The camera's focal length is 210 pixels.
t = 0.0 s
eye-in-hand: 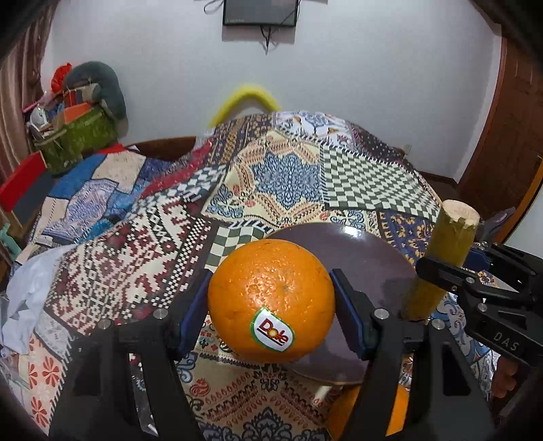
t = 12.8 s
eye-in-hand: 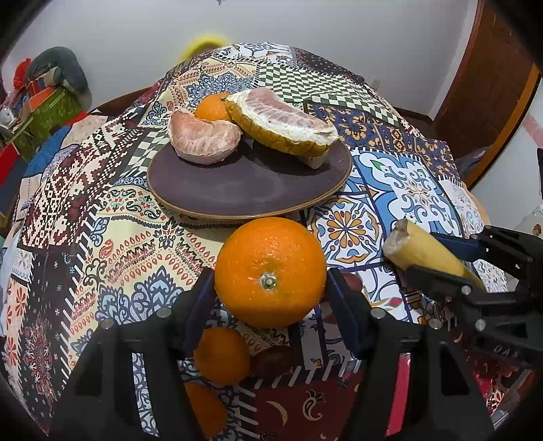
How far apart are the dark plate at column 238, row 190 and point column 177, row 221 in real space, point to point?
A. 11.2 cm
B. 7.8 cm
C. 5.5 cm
C. 5.5 cm
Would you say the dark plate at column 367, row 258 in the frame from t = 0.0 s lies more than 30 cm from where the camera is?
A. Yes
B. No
B. No
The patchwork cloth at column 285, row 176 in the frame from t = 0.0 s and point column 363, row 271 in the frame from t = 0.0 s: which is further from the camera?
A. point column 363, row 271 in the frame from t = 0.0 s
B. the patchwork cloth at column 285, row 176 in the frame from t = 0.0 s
B. the patchwork cloth at column 285, row 176 in the frame from t = 0.0 s
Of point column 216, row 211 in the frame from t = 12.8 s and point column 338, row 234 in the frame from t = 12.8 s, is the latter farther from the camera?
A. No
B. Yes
B. Yes
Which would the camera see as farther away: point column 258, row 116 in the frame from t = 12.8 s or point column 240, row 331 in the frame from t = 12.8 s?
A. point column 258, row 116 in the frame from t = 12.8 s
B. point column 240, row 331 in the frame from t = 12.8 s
A. point column 258, row 116 in the frame from t = 12.8 s
